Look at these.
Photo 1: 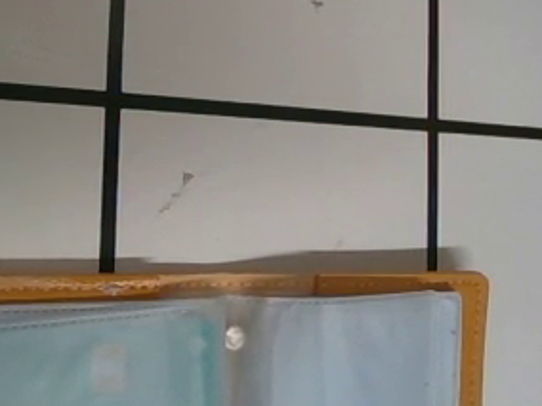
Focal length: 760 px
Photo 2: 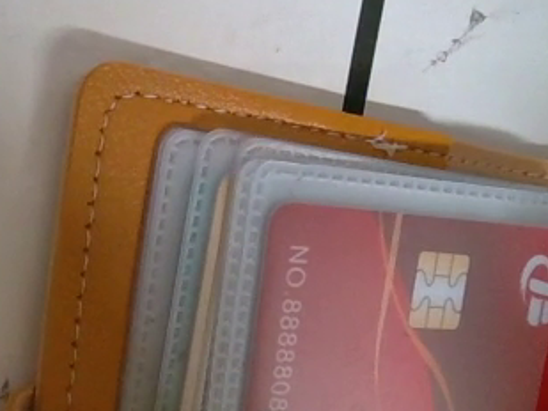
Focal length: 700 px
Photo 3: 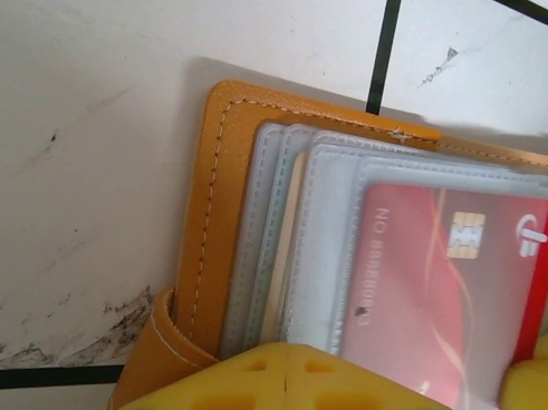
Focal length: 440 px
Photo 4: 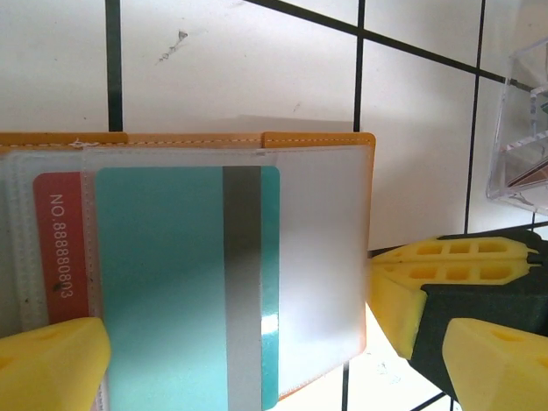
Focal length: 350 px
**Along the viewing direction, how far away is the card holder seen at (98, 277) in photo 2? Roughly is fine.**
It's roughly 0.08 m from the lens.

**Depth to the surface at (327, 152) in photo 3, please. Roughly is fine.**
Roughly 0.09 m from the viewpoint.

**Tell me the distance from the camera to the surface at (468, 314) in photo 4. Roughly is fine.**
Around 0.12 m.

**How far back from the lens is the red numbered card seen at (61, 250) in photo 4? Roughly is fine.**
About 0.08 m from the camera.

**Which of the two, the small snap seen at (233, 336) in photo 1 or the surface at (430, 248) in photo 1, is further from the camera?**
It's the surface at (430, 248) in photo 1.

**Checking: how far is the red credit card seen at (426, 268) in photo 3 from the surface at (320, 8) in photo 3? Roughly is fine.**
Around 0.06 m, point to point.

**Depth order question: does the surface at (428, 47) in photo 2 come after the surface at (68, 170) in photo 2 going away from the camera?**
yes

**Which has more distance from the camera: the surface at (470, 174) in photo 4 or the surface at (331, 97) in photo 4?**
Looks like the surface at (470, 174) in photo 4.

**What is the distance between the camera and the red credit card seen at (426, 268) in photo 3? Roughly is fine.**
Looks like 0.10 m.

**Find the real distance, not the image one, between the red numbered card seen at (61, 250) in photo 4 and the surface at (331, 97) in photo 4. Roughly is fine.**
That's roughly 0.11 m.

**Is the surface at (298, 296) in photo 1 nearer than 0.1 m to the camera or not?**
no

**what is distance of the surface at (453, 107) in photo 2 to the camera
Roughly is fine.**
Looks like 0.12 m.

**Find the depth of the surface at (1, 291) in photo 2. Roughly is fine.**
Estimated at 0.08 m.

